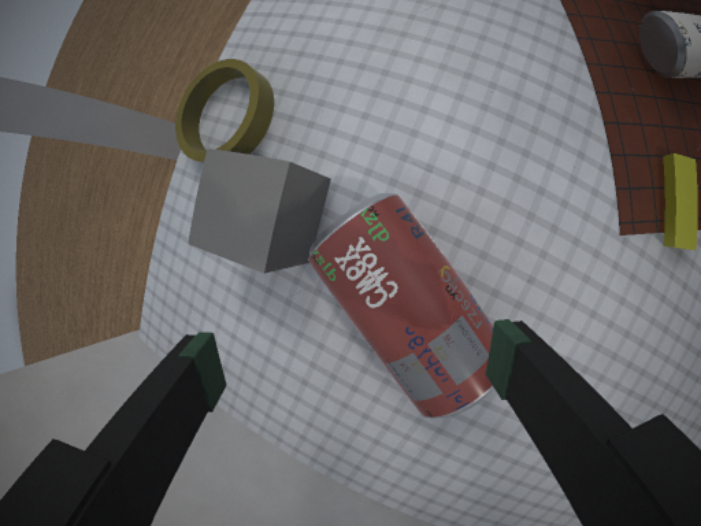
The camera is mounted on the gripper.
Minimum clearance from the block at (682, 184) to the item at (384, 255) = 148 mm
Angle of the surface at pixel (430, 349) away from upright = 85 degrees
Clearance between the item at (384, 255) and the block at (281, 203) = 15 mm
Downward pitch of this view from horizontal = 72 degrees
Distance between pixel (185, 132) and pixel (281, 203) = 153 mm
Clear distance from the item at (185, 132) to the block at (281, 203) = 15 mm
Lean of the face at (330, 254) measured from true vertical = 71 degrees
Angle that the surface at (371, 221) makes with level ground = 30 degrees
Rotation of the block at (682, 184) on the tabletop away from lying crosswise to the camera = 87 degrees
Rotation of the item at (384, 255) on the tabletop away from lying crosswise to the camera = 52 degrees
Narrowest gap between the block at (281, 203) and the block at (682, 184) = 256 mm
